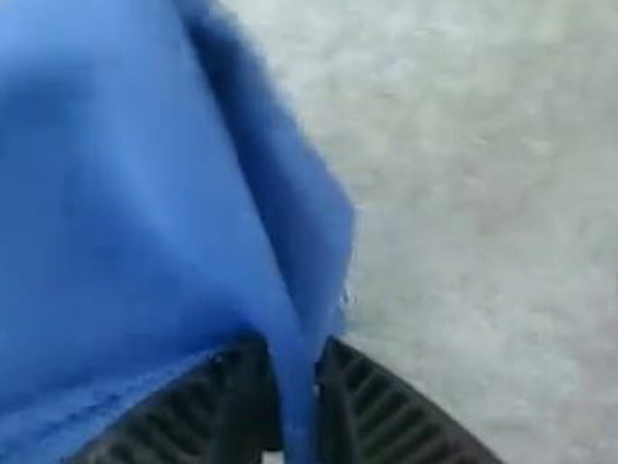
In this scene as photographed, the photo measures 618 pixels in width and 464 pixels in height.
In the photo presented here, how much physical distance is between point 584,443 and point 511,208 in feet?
0.27

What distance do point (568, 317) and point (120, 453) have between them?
8.10 inches

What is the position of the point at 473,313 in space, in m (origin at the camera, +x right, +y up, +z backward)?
(0.057, -0.028, -0.282)

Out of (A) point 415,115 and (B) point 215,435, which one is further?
(A) point 415,115

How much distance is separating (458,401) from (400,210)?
0.07 m

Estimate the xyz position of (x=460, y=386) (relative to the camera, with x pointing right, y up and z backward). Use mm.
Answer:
(52, -53, -280)

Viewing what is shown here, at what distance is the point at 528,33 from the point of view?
29.0 centimetres

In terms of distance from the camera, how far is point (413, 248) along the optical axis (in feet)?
0.95

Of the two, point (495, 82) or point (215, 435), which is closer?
point (215, 435)

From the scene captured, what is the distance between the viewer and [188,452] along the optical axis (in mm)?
103

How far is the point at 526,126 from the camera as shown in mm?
286

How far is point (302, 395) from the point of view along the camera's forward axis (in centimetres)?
13.4

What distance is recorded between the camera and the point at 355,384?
0.12 metres

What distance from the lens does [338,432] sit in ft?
0.39

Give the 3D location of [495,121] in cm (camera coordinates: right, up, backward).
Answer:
(6.6, 3.9, -28.8)

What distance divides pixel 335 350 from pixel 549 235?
168 millimetres

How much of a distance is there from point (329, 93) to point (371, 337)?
9.0 cm

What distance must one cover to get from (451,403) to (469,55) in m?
0.12

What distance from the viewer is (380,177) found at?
11.58 inches

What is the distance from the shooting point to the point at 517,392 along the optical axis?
0.28 meters

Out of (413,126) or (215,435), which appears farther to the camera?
(413,126)
